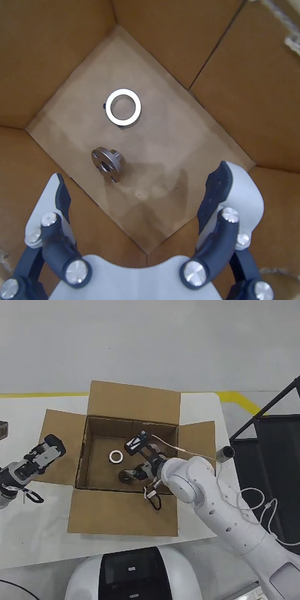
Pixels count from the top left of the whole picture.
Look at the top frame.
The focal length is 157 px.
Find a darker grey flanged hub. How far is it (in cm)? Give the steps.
Location: (108, 162)
Edge pixels: (97, 148), (121, 176)
Size in pixels = √((121 - 97)² + (176 - 148)²) = 37 px
True size ≈ 4.8 cm
Depth = focal length × true size / size in pixels = 157 × 4.8 / 37 = 20.4 cm
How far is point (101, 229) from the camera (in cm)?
20.9
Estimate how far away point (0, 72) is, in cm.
15.2
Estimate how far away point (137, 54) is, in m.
0.214
